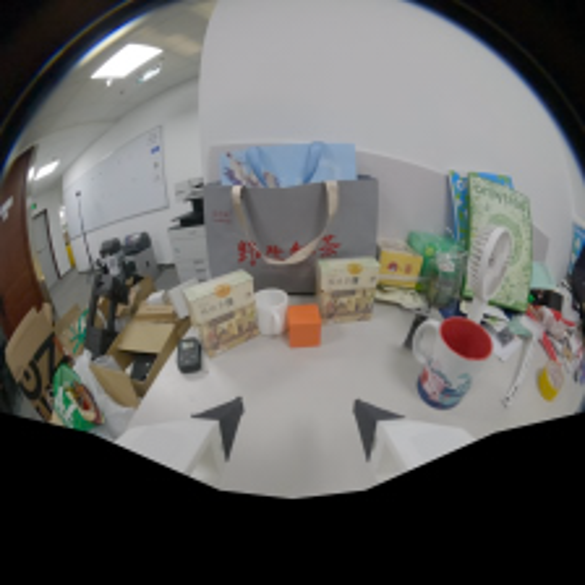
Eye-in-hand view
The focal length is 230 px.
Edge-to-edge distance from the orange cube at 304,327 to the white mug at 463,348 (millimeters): 137
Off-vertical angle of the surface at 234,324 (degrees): 3
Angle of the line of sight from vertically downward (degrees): 61
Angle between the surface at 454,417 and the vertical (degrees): 90
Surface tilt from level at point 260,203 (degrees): 79
